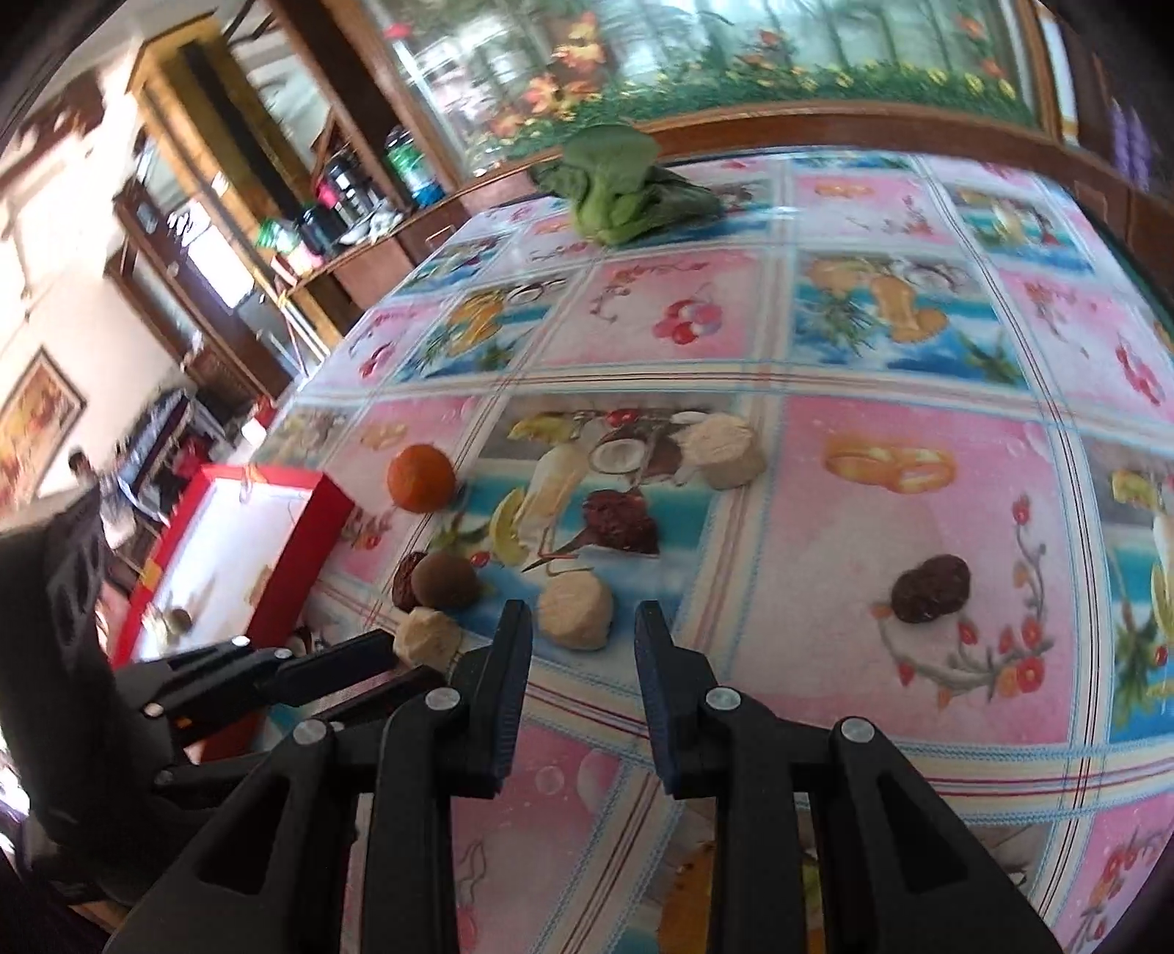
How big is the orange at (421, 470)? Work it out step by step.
Actual size ≈ 3.2 cm
Edge pixels: (421, 444), (421, 512)
Size in pixels = 512 - 444 = 68 px
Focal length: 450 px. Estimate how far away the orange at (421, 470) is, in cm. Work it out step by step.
Depth = focal length × actual size / size in pixels = 450 × 3.2 / 68 = 21.2 cm
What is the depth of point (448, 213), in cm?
119.4
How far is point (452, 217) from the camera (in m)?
1.208
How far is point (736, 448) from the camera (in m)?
0.145
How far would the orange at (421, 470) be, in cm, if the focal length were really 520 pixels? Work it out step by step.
Depth = focal length × actual size / size in pixels = 520 × 3.2 / 68 = 24.5 cm
